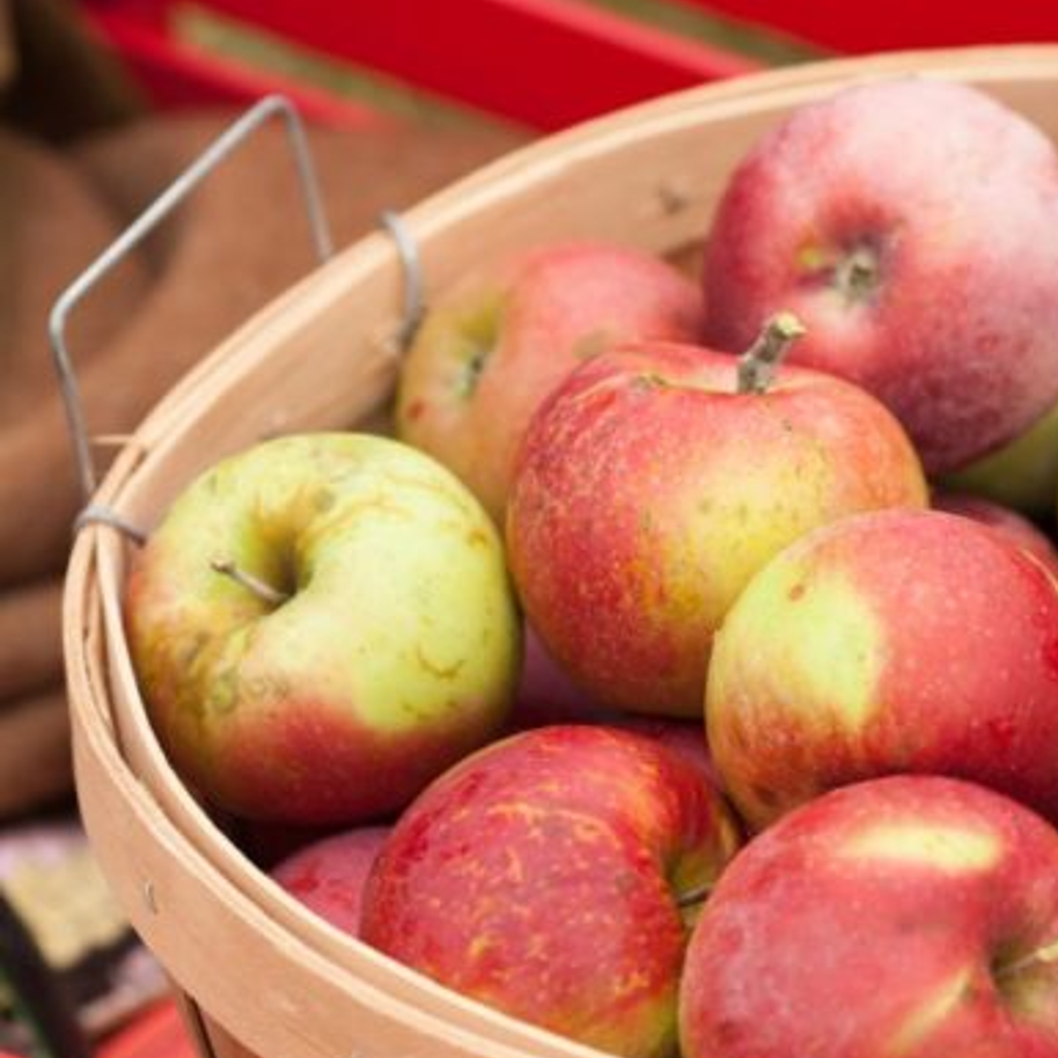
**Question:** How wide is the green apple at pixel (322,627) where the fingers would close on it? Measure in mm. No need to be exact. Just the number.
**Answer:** 71

